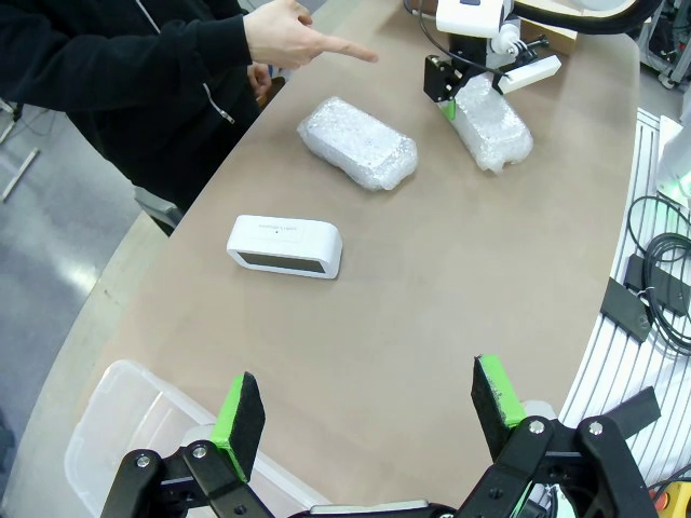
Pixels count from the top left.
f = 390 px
Input: Whats the length of the plain white block
Measure in cm.
Output: 13.9cm.
Input: Distance of the wrapped bundles from the lens? Measure in cm.
Output: 50.6cm.
